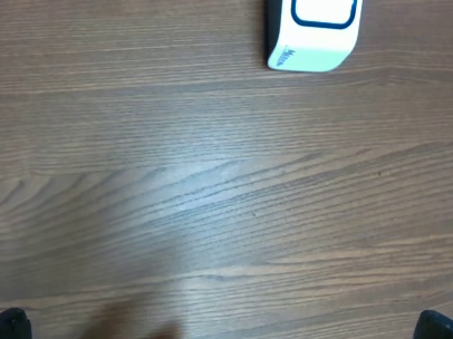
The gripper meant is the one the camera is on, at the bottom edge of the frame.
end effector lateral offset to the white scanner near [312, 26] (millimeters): 99 right
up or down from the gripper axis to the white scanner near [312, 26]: up
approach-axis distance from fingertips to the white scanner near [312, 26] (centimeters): 34.9
